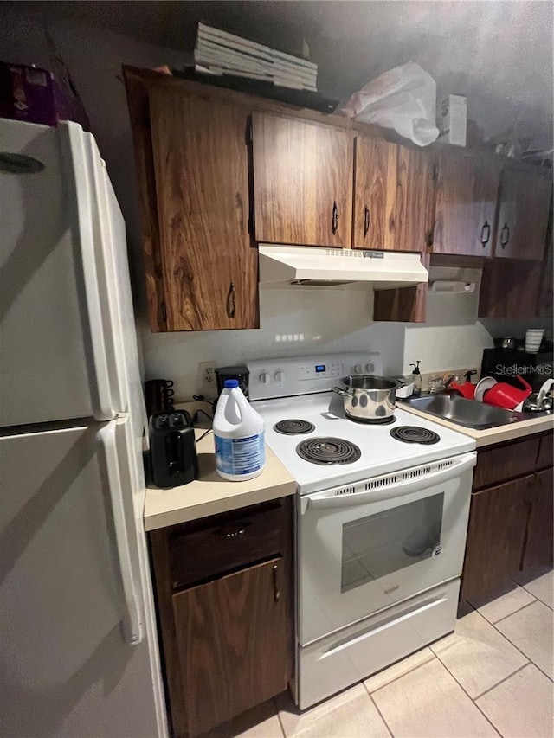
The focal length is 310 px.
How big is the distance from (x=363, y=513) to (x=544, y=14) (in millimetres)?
1914

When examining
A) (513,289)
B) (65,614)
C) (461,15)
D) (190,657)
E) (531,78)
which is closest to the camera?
(65,614)

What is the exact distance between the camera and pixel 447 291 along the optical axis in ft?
5.82

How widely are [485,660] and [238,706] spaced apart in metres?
1.08

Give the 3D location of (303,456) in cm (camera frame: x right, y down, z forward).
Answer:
(10, 32, 111)

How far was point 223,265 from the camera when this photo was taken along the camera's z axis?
1.12 m

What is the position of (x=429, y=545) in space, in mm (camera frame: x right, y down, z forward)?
(621, 718, 1246)

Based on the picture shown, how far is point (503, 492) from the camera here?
1.38 metres

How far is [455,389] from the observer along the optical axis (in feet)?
6.13

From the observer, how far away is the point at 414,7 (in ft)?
3.58

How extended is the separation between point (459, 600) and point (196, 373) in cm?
162

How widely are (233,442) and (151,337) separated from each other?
714 millimetres

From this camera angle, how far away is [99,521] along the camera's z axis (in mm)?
652

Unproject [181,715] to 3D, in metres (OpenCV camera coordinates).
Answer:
(-0.30, 1.09, 0.96)

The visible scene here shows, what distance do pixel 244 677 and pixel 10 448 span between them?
3.48ft

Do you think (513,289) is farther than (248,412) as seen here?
Yes

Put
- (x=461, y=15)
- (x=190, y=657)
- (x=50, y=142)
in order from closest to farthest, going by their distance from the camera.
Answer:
1. (x=50, y=142)
2. (x=190, y=657)
3. (x=461, y=15)

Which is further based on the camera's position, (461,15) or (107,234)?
(461,15)

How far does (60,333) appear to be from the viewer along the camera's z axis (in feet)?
1.89

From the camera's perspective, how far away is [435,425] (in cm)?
139

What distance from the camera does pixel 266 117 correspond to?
108cm

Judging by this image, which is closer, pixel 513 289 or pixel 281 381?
pixel 281 381

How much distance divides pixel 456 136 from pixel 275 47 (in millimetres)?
865
